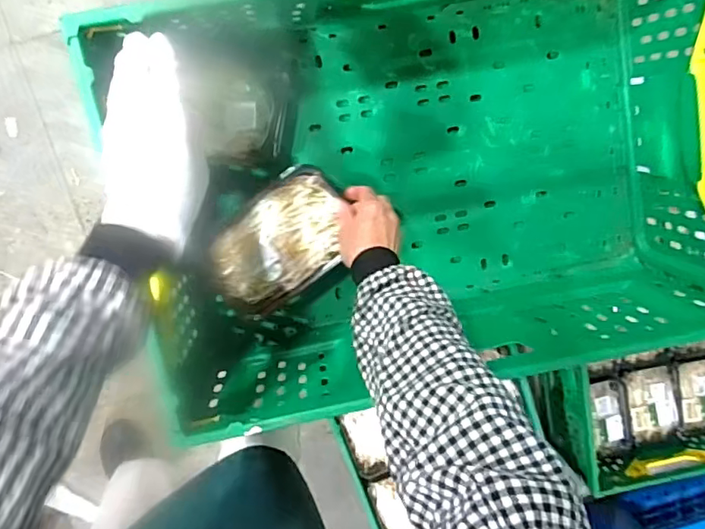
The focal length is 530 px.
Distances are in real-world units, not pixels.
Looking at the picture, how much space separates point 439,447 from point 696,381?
124.1cm

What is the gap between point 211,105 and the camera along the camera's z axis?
0.543 m

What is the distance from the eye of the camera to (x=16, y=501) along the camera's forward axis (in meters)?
0.279

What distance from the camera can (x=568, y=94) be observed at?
0.694m

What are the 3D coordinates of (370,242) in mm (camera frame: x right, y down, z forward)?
(18, -24, 551)

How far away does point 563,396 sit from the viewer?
1.296m

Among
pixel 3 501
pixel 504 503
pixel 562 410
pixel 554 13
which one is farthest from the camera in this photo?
pixel 562 410

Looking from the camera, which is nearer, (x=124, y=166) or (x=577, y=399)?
(x=124, y=166)

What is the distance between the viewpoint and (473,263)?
0.737 metres

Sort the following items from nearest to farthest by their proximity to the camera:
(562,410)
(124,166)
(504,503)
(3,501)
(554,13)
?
(3,501) → (504,503) → (124,166) → (554,13) → (562,410)

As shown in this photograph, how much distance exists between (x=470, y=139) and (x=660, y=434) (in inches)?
40.59

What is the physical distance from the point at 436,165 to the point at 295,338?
0.965ft

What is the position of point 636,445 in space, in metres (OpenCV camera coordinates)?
(0.668, 0.420, 1.329)

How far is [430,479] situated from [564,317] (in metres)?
0.389

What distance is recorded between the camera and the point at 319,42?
63.7 cm

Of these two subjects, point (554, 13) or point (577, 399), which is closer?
point (554, 13)

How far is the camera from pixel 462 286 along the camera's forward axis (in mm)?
740

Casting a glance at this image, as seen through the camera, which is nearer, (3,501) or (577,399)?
(3,501)

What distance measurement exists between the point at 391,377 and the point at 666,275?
470 millimetres

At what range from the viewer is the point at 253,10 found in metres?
0.539

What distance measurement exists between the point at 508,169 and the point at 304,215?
287 mm

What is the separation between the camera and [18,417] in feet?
0.953

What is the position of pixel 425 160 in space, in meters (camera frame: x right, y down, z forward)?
(0.096, -0.139, 0.696)
